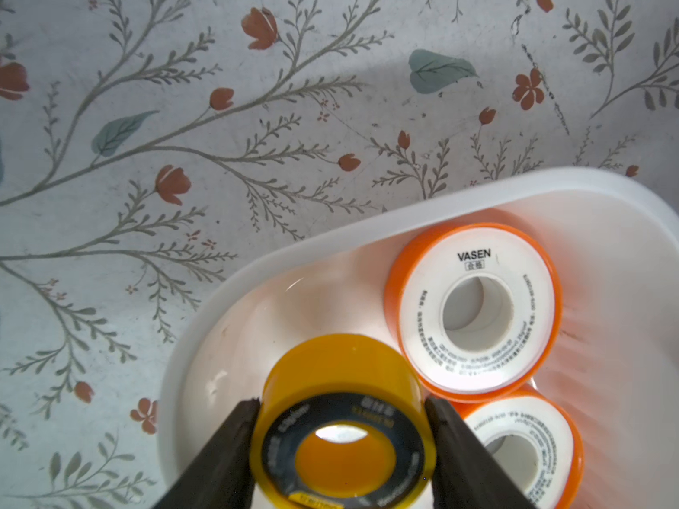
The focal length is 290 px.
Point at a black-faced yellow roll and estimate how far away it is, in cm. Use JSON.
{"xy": [342, 380], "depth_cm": 7.2}
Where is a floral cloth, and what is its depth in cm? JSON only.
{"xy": [177, 131], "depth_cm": 12.3}
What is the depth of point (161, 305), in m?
0.132
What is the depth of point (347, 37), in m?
0.124
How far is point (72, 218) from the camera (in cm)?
12.4
